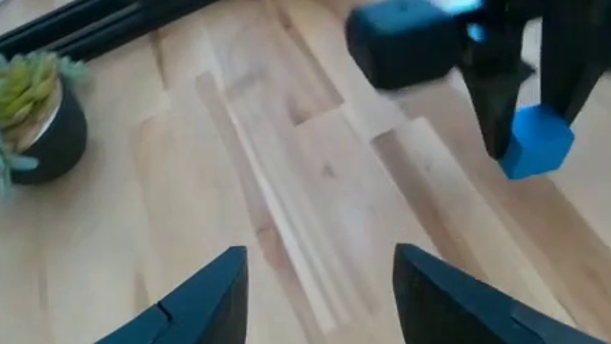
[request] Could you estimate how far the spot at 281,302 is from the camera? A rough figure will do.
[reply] Approximately 0.29 m.
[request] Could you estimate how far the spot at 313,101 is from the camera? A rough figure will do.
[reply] Approximately 0.37 m.
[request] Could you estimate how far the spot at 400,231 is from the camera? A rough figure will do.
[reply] Approximately 0.30 m.
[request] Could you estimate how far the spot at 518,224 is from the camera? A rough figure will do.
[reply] Approximately 0.29 m.
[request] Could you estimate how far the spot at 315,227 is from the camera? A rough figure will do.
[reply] Approximately 0.32 m.
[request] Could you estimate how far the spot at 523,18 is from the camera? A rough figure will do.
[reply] Approximately 0.21 m.
